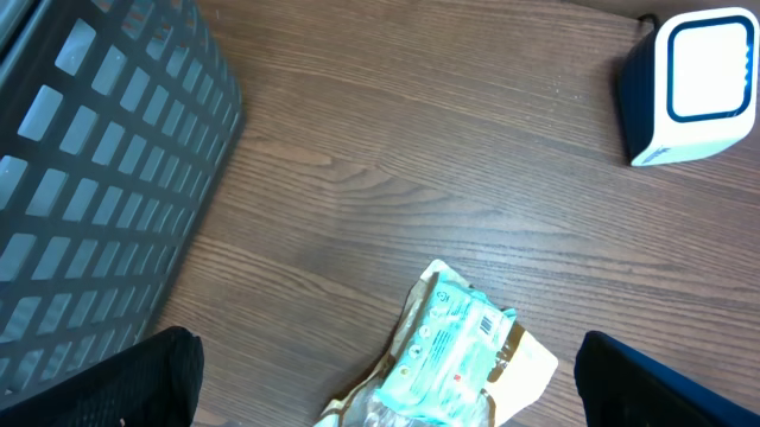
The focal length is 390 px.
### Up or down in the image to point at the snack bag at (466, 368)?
down

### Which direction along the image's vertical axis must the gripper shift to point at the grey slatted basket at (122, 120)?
up

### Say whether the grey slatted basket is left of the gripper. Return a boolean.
true

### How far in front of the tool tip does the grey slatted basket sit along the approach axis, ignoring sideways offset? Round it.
16 centimetres

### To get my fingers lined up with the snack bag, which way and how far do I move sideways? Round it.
right: 7 centimetres

